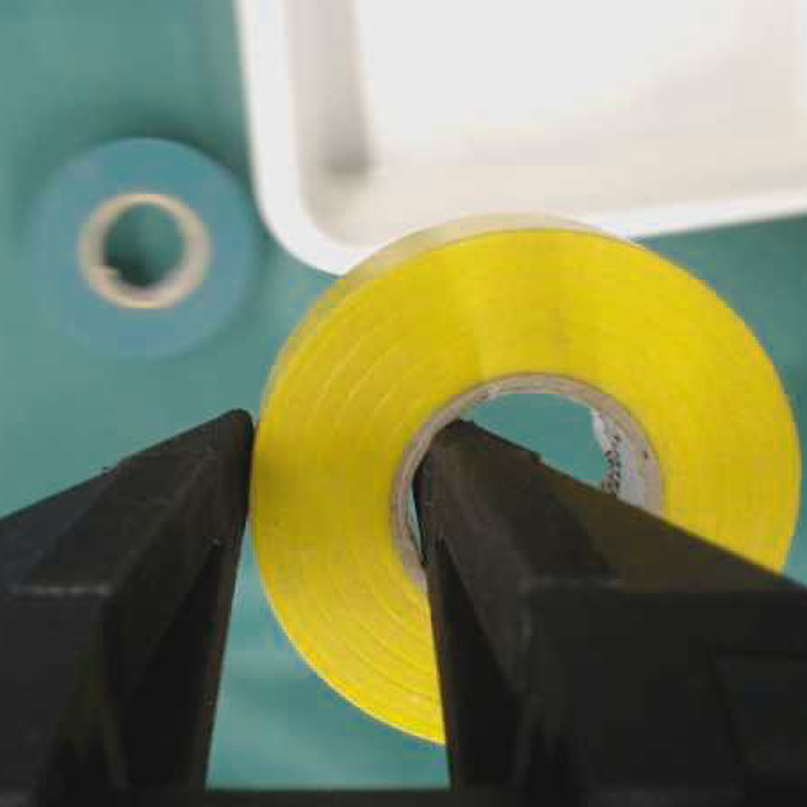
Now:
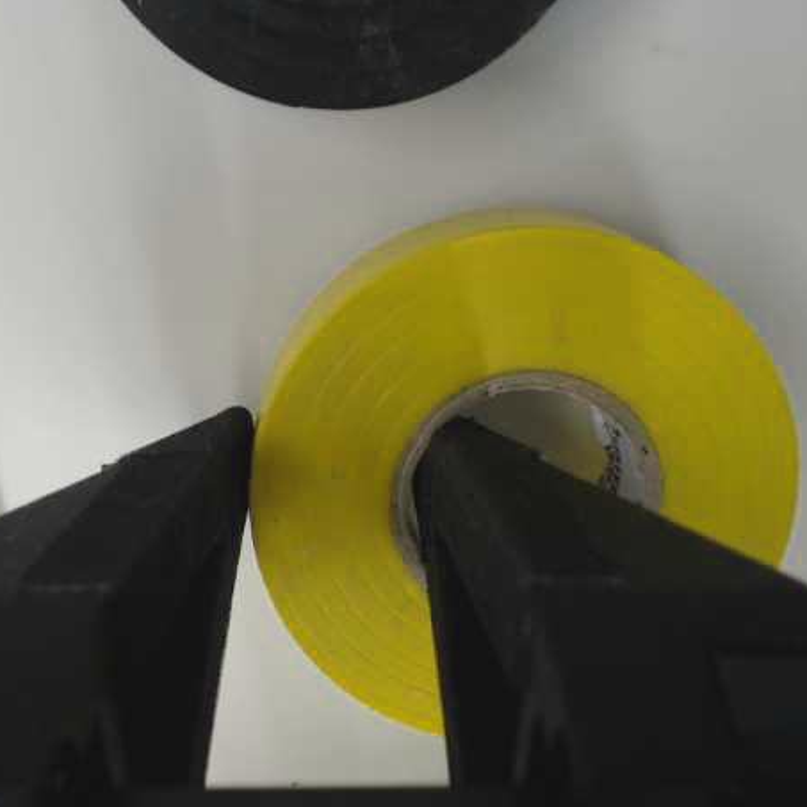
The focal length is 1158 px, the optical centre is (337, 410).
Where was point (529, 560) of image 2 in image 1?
on the gripper
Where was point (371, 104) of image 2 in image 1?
out of view
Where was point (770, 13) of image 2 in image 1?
out of view
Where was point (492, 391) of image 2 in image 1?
moved
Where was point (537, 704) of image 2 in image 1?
on the gripper
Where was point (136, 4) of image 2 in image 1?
out of view
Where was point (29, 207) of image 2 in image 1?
out of view
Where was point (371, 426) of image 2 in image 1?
moved
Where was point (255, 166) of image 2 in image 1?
out of view
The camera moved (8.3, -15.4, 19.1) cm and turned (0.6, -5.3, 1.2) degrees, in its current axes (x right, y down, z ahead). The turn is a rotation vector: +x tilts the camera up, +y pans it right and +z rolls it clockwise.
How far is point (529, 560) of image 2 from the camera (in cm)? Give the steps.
In image 1: it moves with the camera, so can't triangulate
Depth ≈ 9.6 cm
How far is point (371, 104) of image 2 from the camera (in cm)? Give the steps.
In image 1: out of view, so can't triangulate
Depth ≈ 14.4 cm
